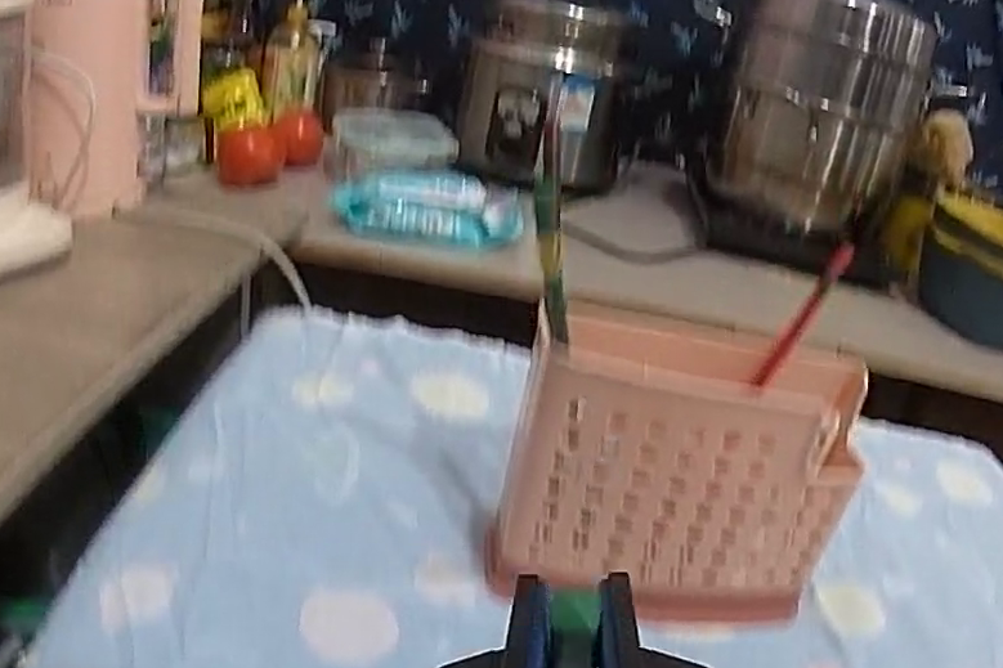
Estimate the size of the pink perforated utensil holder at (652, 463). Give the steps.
Actual size: about 15.8 cm
Edge pixels: (655, 619), (706, 330)
Apparent size = sqrt((706 - 655)^2 + (619 - 330)^2) = 293 px
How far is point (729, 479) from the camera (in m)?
0.382
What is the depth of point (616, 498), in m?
0.382
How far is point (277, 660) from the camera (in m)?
0.335
